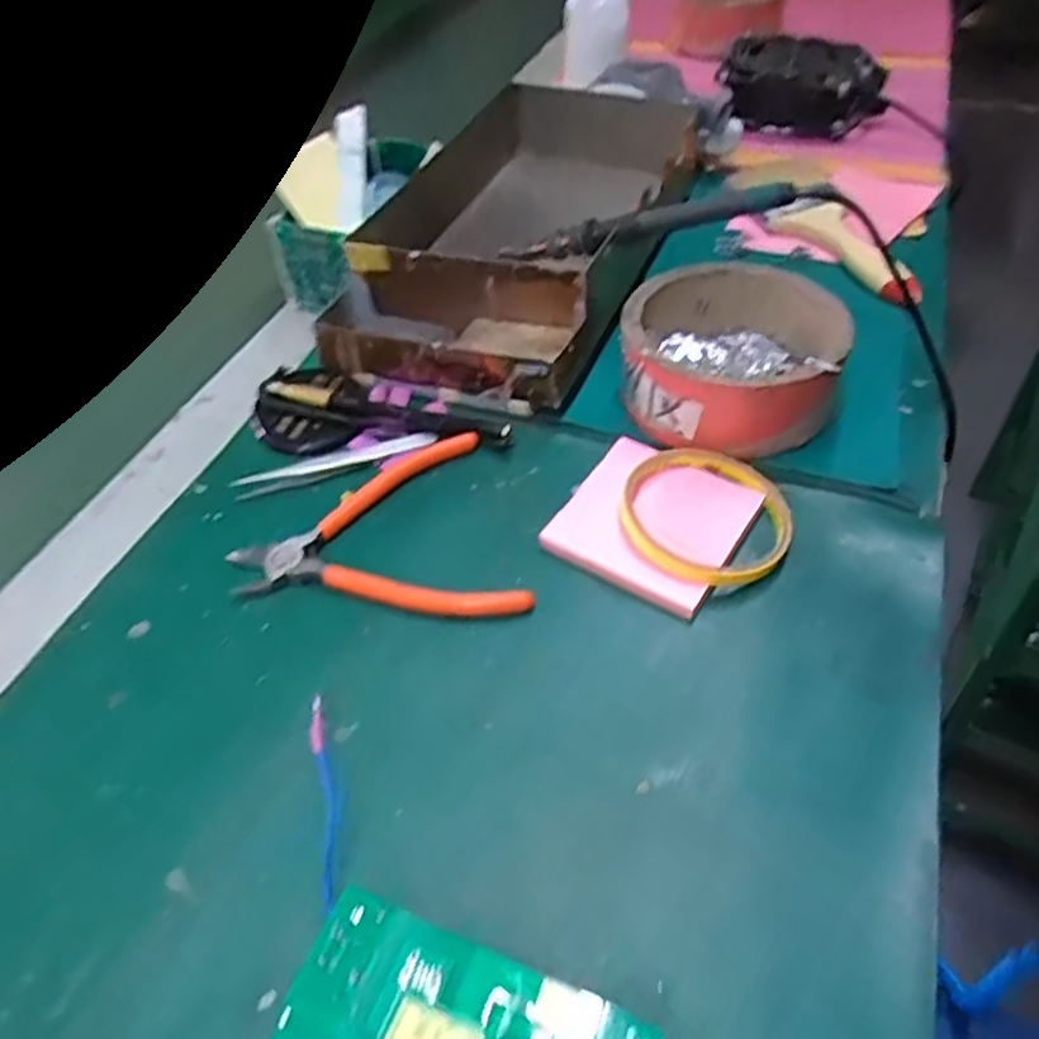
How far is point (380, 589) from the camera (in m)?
0.416
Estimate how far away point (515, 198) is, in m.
0.526
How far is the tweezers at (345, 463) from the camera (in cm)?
45.2
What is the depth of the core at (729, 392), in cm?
45.7
